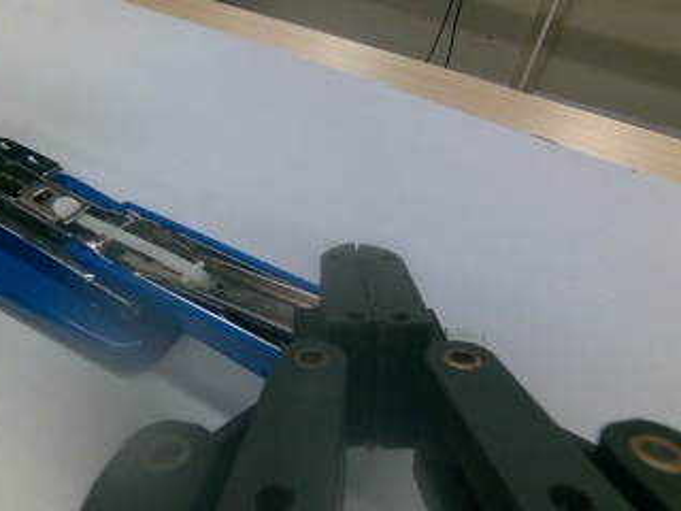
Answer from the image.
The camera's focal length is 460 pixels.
How much distance lies between the spot at (650, 79) and the spot at (641, 290), point to point (millimetres)?
=> 1261 mm
I'd like to know which is nearer the camera: the spot at (186, 411) or the spot at (464, 294).
=> The spot at (186, 411)
Estimate depth: the spot at (650, 79). Answer in millimetres.
=> 1176 mm
Straight-line distance, the spot at (186, 411) to the spot at (624, 322) (millimetres)?
=> 157 mm
Along the viewing direction, how far away is the spot at (164, 299) (millimetres)?
=> 123 mm
Which is nearest the camera out of the spot at (641, 290) and the spot at (441, 122)?
=> The spot at (641, 290)
